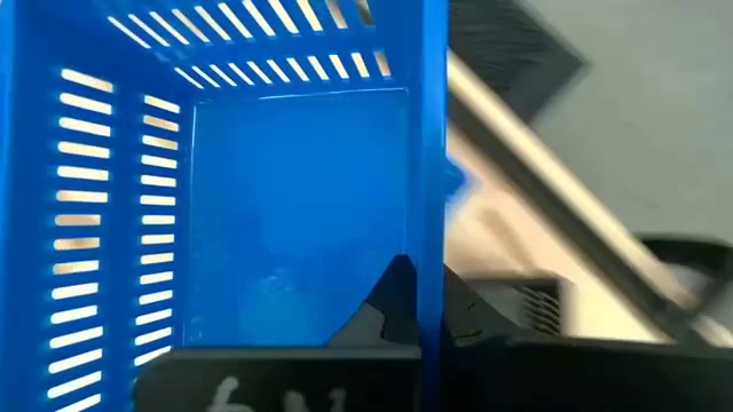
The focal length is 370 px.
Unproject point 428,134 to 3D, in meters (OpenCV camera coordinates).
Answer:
(0.013, -0.015, 0.076)

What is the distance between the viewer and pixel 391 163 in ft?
0.56

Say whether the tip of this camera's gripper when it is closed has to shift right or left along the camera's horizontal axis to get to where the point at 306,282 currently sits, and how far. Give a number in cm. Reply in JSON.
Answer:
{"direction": "left", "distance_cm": 3.8}

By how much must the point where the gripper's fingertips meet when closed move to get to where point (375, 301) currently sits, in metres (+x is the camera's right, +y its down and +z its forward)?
(-0.009, 0.000, -0.035)

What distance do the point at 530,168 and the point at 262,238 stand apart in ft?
0.93

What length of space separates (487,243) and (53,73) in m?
0.34

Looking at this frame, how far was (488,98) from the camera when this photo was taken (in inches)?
14.44

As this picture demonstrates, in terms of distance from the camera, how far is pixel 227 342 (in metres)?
0.18

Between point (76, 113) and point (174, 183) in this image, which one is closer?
point (76, 113)

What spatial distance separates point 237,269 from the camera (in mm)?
179

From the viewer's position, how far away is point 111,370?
0.15m

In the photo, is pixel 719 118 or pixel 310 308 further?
pixel 719 118

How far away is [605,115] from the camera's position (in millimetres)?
956

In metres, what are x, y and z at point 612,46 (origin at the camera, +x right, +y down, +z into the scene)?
(0.647, -0.423, 0.960)

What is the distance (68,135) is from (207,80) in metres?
0.06

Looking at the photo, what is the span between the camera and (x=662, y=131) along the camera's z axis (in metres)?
0.95

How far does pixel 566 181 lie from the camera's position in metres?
0.36

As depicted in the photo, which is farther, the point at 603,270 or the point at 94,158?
the point at 603,270

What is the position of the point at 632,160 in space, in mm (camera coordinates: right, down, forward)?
(694, -121, 951)

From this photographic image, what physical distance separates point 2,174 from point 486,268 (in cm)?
34.4

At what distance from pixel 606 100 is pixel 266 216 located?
107.0cm

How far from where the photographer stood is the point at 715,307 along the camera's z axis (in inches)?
13.45

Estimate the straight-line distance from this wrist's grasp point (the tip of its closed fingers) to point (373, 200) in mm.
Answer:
65

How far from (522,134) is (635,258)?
16.1 cm

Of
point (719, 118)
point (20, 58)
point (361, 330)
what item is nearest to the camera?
point (361, 330)

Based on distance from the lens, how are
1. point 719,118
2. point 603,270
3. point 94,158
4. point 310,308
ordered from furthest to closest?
1. point 719,118
2. point 603,270
3. point 310,308
4. point 94,158

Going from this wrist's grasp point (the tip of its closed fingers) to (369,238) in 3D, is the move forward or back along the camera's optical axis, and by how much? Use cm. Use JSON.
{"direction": "forward", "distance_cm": 6.0}
